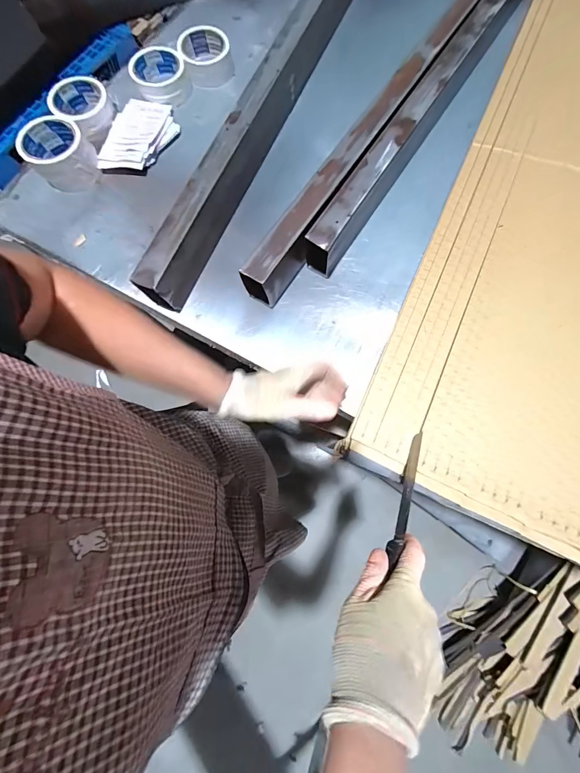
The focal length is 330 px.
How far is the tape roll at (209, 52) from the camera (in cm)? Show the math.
Edges: (205, 25), (205, 87)
Actual size: about 12.2 cm
Size in the image = 87 - 25 = 62 px
Depth = focal length * actual size / size in the image = 330 * 12.2 / 62 = 64.9 cm
